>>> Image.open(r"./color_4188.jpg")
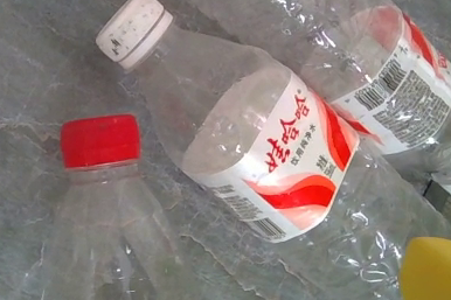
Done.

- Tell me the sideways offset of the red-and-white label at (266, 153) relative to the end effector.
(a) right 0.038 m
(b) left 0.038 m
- (a)
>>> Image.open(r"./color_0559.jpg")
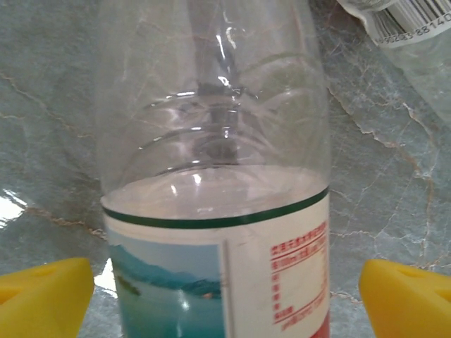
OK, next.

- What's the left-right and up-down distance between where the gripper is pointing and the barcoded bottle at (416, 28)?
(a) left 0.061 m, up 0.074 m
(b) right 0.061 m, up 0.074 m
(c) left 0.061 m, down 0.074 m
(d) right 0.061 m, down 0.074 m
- (b)
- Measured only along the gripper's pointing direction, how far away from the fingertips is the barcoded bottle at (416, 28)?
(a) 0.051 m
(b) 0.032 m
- (b)
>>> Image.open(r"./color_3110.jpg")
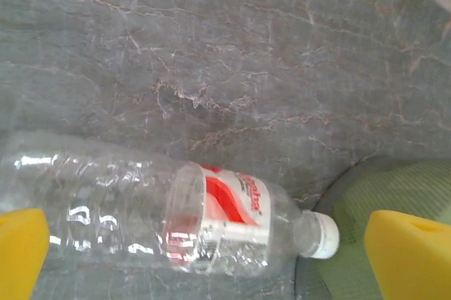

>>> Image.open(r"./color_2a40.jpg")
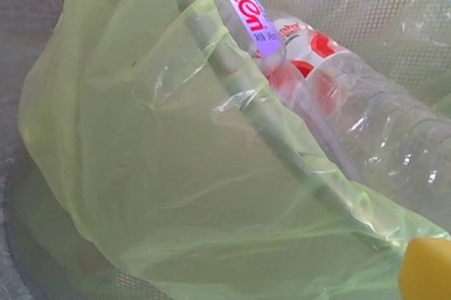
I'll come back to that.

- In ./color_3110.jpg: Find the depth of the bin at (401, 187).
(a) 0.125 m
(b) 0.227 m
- (b)
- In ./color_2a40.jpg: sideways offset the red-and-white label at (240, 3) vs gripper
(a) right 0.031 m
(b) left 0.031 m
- (a)
